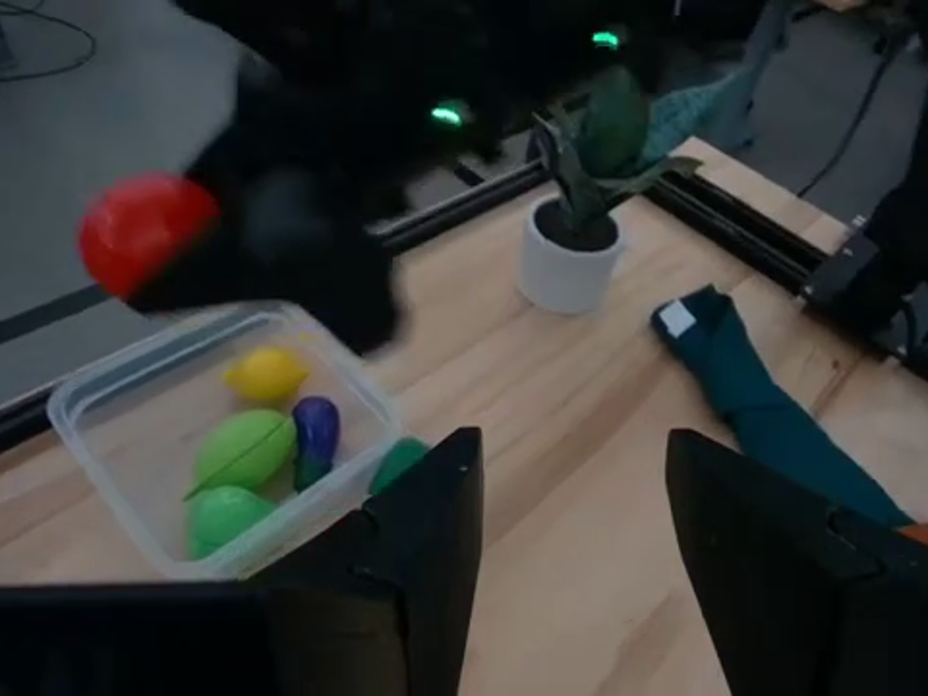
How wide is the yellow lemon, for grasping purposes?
The yellow lemon: about 4.6 cm.

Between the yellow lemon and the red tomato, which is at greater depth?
The yellow lemon, I'd say.

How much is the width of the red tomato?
About 5.1 cm across.

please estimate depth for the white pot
58.0 cm, roughly.

